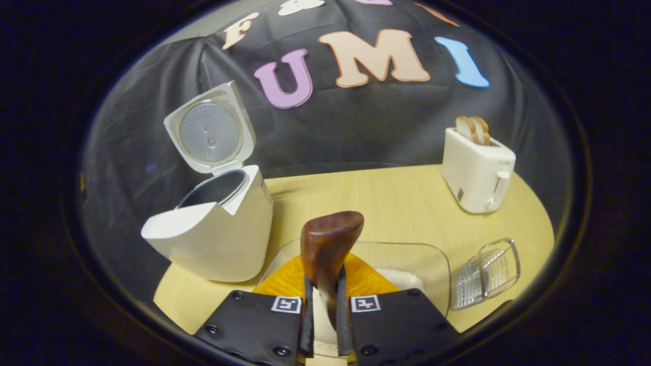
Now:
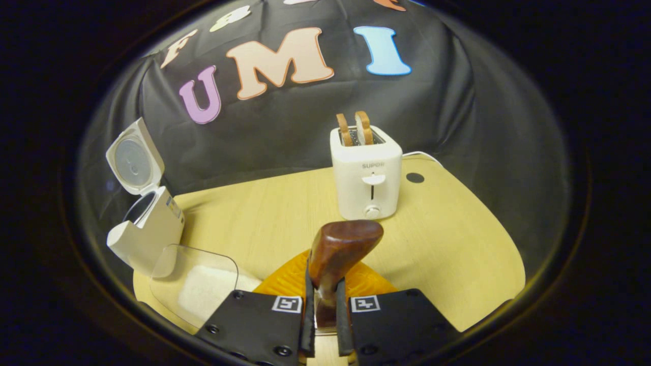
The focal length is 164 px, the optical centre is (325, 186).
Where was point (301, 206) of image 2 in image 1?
[423, 199]
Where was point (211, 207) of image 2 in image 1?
[302, 195]
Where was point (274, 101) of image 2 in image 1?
[372, 94]
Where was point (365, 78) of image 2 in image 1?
[455, 85]
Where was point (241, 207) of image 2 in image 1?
[351, 198]
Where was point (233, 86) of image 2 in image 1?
[330, 72]
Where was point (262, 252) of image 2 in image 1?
[400, 246]
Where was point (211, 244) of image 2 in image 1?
hidden
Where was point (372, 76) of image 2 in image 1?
[461, 85]
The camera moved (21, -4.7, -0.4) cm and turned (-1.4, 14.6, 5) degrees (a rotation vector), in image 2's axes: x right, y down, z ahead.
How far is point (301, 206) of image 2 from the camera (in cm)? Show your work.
In image 1: (423, 199)
Lens distortion: too large to triangulate
Depth: about 40.9 cm
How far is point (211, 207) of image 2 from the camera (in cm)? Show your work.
In image 1: (302, 195)
Lens distortion: too large to triangulate
Depth: about 45.8 cm
